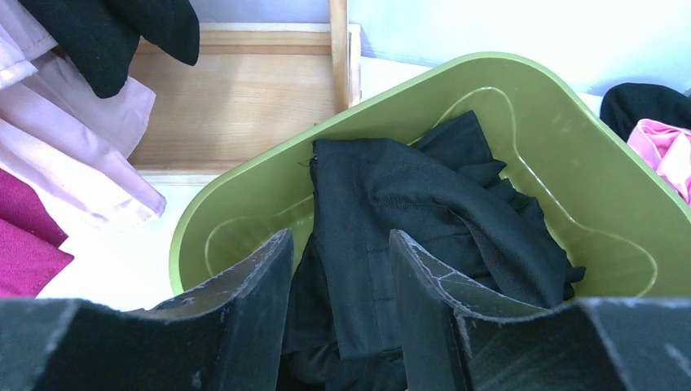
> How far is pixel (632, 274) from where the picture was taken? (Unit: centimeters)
31.9
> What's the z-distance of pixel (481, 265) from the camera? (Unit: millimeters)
303
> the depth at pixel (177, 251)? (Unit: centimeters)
26.8
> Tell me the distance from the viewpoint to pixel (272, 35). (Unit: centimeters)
52.3
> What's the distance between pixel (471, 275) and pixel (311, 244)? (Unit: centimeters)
17.6
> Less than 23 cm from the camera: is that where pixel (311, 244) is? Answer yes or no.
no
